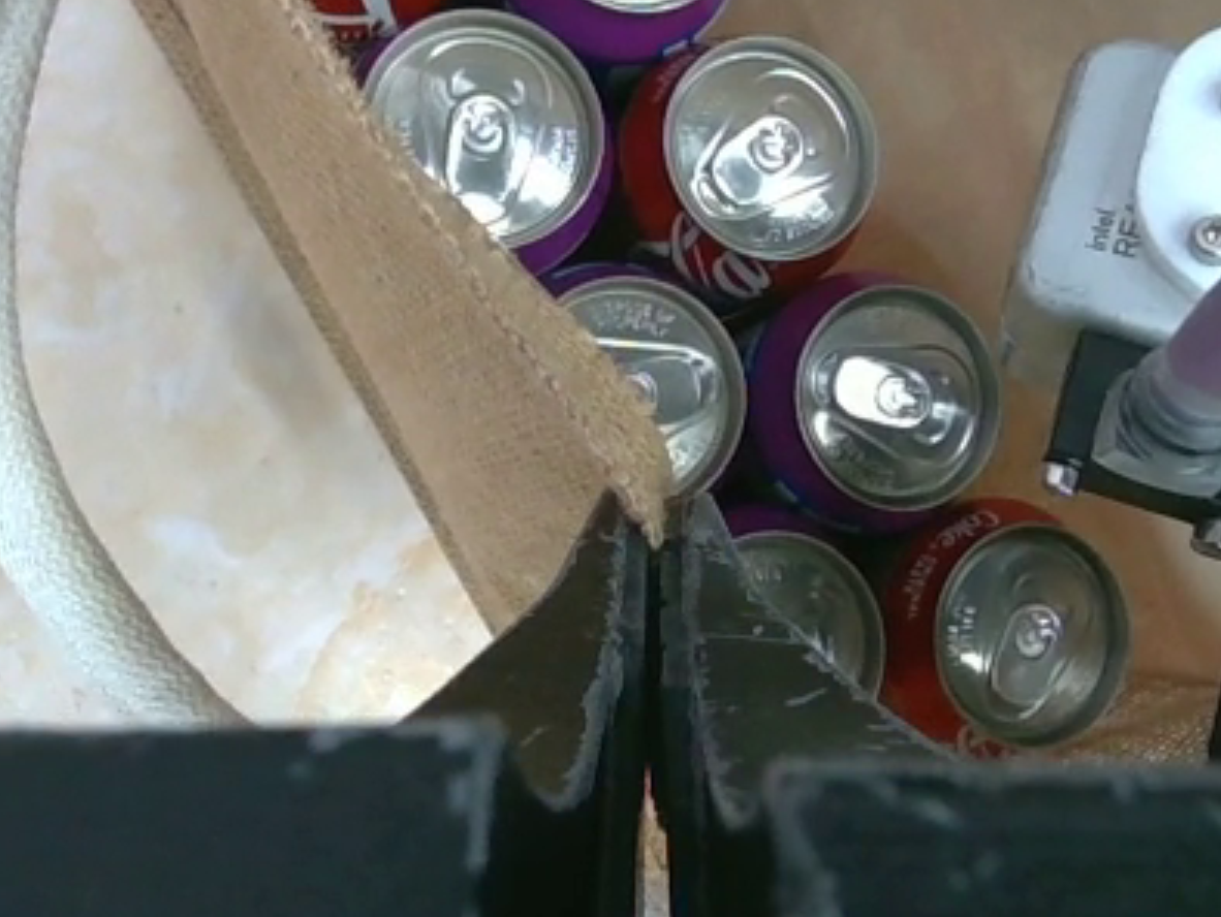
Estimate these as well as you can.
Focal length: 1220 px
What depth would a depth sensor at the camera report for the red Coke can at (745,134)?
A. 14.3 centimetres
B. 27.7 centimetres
B
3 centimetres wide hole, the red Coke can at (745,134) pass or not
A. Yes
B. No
B
